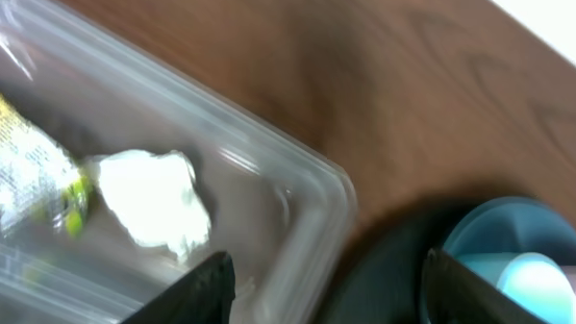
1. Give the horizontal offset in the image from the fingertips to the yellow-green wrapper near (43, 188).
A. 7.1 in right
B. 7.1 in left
B
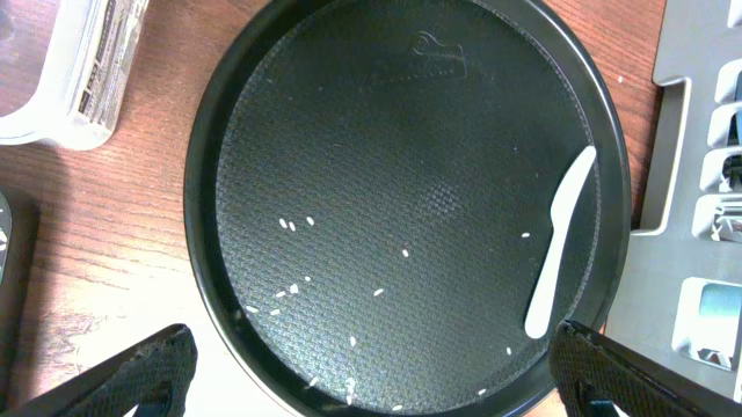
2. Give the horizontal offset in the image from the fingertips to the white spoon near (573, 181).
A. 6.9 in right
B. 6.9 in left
A
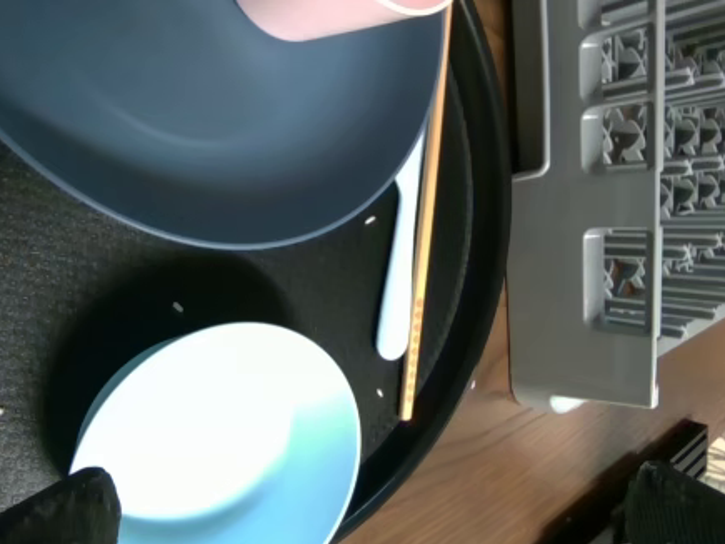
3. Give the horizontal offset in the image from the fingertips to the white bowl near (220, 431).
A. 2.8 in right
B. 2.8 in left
B
